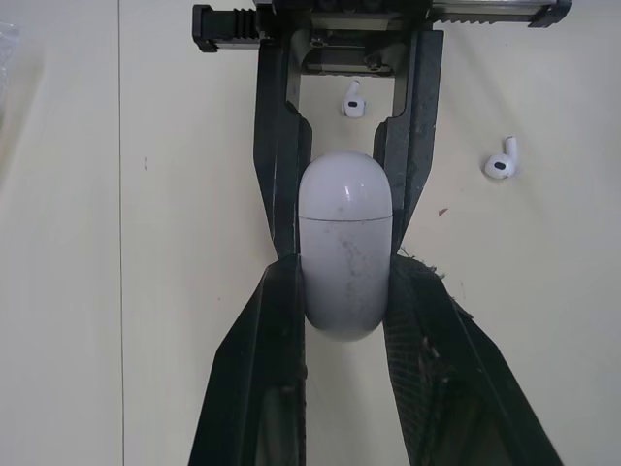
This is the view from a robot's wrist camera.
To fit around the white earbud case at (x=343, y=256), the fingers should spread 2 cm.
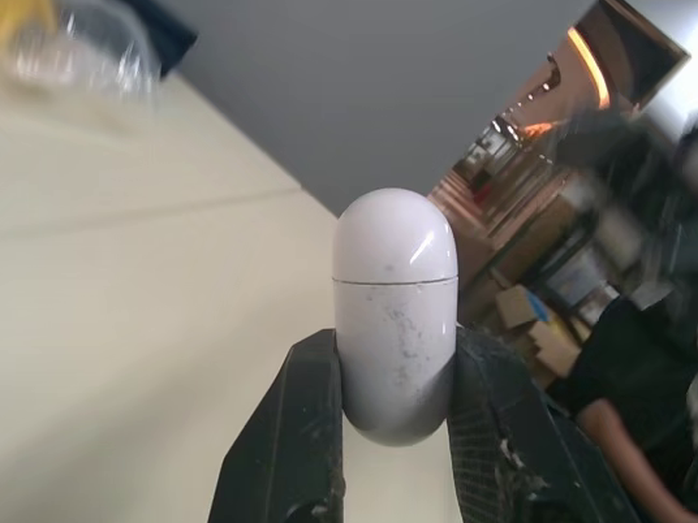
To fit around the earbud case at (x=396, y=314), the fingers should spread 2 cm.
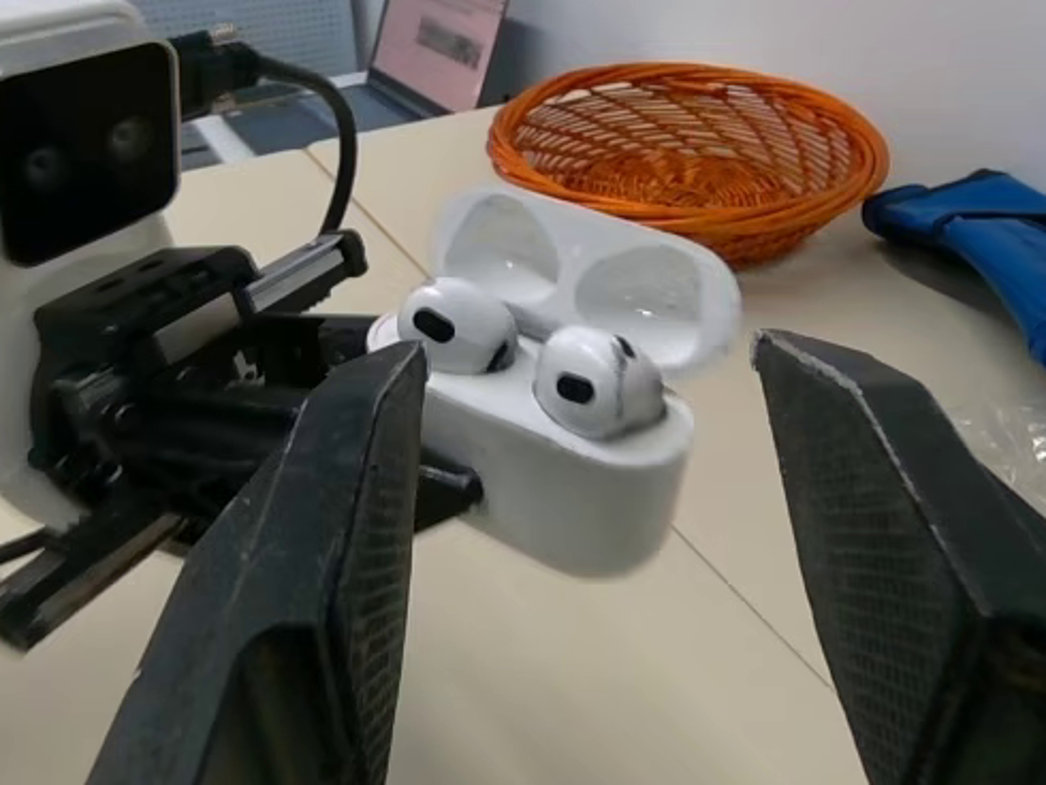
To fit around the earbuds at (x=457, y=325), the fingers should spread 2 cm.
